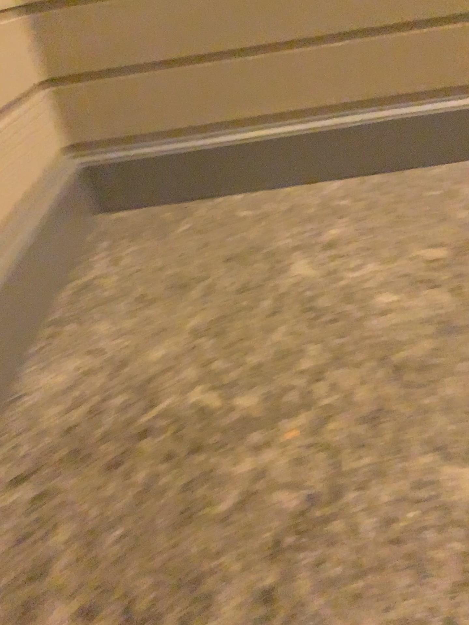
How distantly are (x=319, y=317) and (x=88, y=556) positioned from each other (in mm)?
947

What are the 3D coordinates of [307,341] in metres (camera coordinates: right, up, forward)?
(0.22, -0.11, 1.56)

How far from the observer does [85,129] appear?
2502mm

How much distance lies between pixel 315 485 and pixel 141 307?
96 centimetres

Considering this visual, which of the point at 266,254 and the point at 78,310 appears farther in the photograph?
the point at 266,254

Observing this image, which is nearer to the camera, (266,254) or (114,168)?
(266,254)

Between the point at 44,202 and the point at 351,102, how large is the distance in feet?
4.89

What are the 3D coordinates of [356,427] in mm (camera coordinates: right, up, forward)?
(300, -295, 1261)

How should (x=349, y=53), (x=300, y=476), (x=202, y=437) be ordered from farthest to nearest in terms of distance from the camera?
(x=349, y=53) > (x=202, y=437) > (x=300, y=476)

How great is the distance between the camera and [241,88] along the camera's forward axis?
2.42 meters

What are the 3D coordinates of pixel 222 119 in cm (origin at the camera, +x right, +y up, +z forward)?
(-5, 90, 250)

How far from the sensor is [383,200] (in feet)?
7.58

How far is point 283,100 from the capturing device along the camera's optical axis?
2455 mm

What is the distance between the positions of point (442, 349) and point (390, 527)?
23.3 inches

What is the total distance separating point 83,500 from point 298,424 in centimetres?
54

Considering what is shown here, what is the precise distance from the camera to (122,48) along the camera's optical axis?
235cm

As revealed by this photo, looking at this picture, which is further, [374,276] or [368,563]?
[374,276]

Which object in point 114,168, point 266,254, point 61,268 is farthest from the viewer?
point 114,168

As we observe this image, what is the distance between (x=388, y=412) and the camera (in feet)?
4.22

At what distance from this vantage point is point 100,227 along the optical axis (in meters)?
2.45

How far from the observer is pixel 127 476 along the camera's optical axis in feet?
4.06

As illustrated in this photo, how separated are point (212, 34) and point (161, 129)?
0.49m

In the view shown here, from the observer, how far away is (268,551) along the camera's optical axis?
3.44ft
